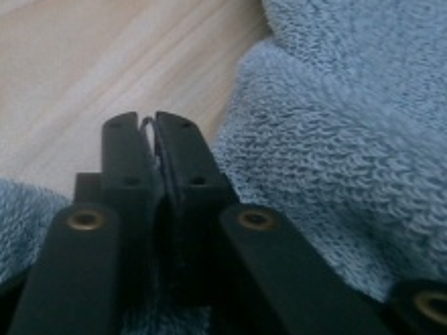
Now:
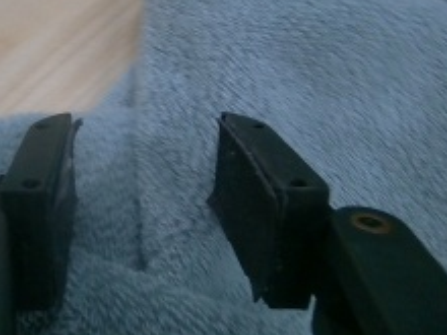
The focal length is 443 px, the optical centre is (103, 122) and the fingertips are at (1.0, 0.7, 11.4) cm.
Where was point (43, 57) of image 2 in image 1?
[174, 22]
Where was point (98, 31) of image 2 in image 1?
out of view
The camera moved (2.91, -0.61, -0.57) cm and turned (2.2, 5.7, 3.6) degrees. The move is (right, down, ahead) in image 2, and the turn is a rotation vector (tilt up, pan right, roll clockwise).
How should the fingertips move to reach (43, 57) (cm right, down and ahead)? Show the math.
Same point in image 1: (174, 22)
Lens distortion: small
Corrected for the turn = (174, 22) rotated by (-2.2, -5.7, -3.6) degrees = (123, 38)
Parallax in x = 123 − 43 = 80 px
Pixels from centre = 123 − 103 = 20 px
Depth = (focal length × move right − pixels from centre × move ahead) / parallax = (443 × 2.91 − 20 × (-0.57)) / 80 = (1289.13 − (-11.4)) / 80 = 1300.53 / 80 = 16.3 cm
Right of the camera = (x − centre x) × depth / focal length = (43 − 103) × 16.3 / 443 = -2.2 cm
Down from the camera = (y − centre y) × depth / focal length = (57 − 122) × 16.3 / 443 = -2.4 cm
Offset = (right, down, depth) − fingertips = (-2.2, -2.4, 16.3) − (1.0, 0.7, 11.4) = (-3.2, -3.1, 4.9) cm
Would closing now pinch that exact spot? no
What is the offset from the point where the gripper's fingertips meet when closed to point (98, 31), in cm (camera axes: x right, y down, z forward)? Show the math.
Same point in image 1: out of view, so can't triangulate
Estimated depth ≈ 17.6 cm
Right of the camera = (x − centre x) × depth / focal length = (98 − 103) × 17.6 / 443 = -0.2 cm
Down from the camera = (y − centre y) × depth / focal length = (31 − 122) × 17.6 / 443 = -3.6 cm
Offset = (right, down, depth) − fingertips = (-0.2, -3.6, 17.6) − (1.0, 0.7, 11.4) = (-1.2, -4.3, 6.2) cm
Would closing now pinch that exact spot? no
